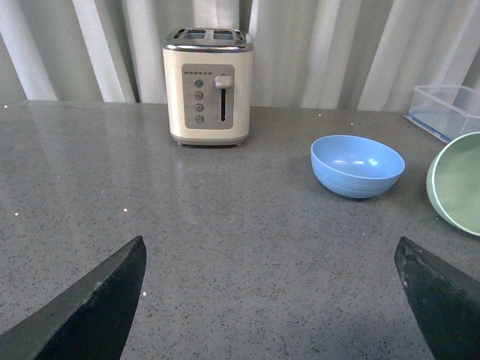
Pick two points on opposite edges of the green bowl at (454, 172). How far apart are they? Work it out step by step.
Actual size ≈ 11.4 cm
Edge pixels: (453, 140), (453, 225)
Size in pixels = 225 − 140 = 85 px
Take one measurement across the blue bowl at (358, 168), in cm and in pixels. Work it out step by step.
Actual size ≈ 12.5 cm
Edge pixels: (313, 166), (404, 166)
Size in pixels = 404 − 313 = 91 px
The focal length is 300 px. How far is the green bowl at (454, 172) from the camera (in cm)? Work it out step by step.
Distance from the camera = focal length × actual size ÷ size in pixels = 300 × 11.4 ÷ 85 = 40.2 cm
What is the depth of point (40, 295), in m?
0.287
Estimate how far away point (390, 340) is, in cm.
26.2
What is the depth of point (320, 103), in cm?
78.4
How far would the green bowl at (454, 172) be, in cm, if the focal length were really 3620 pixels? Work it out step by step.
Distance from the camera = focal length × actual size ÷ size in pixels = 3620 × 11.4 ÷ 85 = 485.5 cm
